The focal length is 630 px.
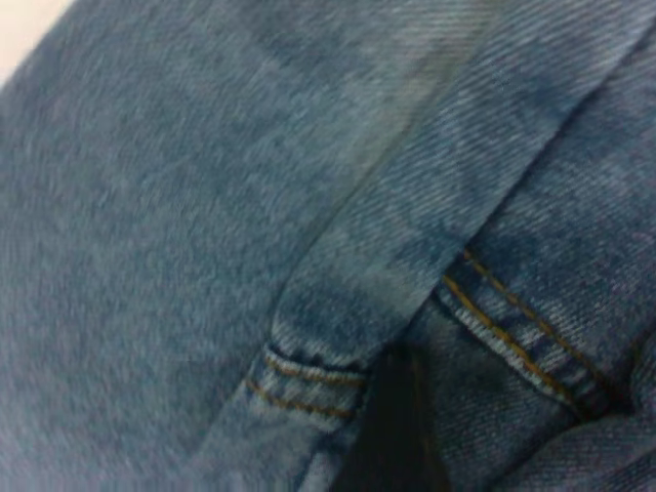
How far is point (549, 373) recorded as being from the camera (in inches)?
4.20

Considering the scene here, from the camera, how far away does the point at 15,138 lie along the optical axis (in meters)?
0.118

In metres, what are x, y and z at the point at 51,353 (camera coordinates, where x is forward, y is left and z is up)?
(0.123, 0.055, -0.019)

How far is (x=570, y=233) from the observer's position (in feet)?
0.348

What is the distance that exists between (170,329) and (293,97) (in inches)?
1.96

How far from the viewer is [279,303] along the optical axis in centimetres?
11.6

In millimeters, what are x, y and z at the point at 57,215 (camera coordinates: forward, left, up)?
(120, 52, 7)

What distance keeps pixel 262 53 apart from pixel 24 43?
0.047 meters

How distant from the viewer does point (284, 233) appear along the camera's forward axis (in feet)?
0.380

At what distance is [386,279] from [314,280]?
0.53 inches

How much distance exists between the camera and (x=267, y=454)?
120mm

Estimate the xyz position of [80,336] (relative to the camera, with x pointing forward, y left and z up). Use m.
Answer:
(0.123, 0.049, -0.016)

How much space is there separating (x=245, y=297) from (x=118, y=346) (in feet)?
0.090

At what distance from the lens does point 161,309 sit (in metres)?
0.121

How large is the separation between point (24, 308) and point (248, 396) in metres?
0.046

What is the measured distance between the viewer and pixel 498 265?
10.8 centimetres

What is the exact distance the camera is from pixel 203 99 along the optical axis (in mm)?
116
